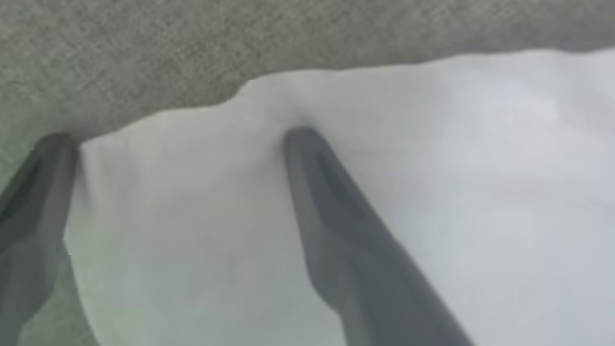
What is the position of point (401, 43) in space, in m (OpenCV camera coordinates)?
(0.015, -0.021, 0.088)

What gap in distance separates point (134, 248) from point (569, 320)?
0.08 meters

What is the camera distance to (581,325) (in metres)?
0.11

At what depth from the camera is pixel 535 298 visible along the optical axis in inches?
4.36

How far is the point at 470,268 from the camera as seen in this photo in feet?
0.36

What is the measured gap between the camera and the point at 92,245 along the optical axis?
9.2cm

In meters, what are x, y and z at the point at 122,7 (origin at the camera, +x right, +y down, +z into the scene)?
(-0.028, -0.025, 0.077)

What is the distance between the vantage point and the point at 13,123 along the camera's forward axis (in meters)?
0.08

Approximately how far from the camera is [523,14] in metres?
0.09

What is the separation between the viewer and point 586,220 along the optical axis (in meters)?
0.11

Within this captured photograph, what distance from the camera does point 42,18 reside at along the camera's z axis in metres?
0.07

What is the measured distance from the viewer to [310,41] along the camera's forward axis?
0.09m

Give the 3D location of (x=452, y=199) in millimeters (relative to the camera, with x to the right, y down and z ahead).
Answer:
(26, 4, 104)

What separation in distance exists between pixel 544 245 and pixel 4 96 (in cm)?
9.9
